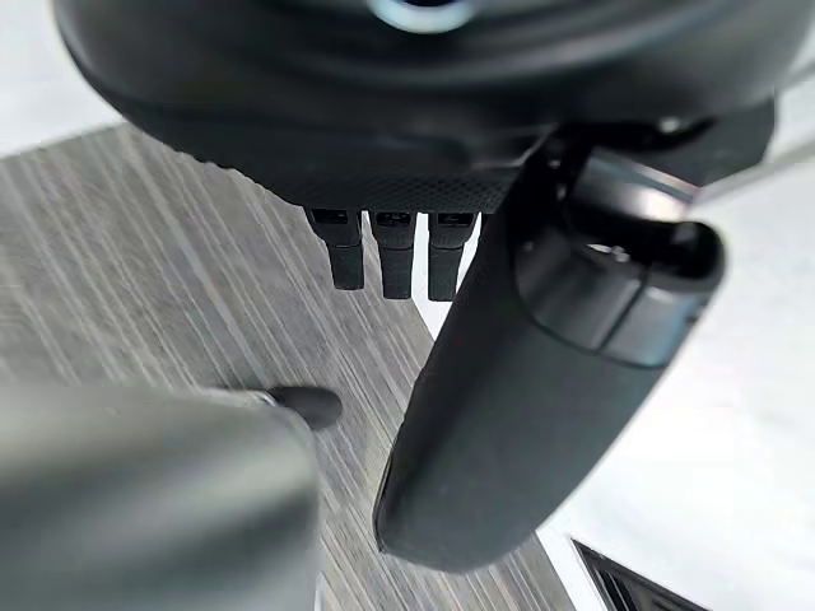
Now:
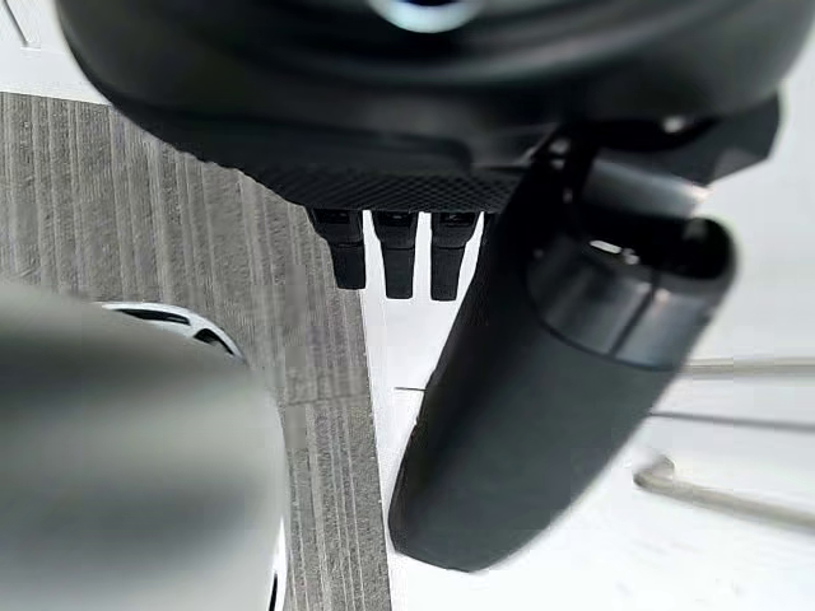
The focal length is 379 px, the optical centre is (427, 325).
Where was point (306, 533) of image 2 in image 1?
hidden
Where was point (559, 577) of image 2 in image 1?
hidden
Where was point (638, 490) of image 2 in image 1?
hidden
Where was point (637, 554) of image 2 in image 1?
hidden
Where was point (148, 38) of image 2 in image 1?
on the gripper
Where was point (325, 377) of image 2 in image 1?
[373, 310]
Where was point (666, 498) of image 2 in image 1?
hidden
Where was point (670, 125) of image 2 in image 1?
on the gripper
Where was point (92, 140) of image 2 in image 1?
[85, 173]
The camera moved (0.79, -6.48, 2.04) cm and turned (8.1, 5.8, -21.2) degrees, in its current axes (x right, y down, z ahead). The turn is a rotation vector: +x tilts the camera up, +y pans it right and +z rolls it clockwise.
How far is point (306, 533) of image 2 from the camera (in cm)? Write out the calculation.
Match in image 1: hidden, so can't triangulate
Depth: about 57.4 cm
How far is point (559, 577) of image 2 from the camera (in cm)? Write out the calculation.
Match in image 1: hidden, so can't triangulate
Depth: about 29.4 cm
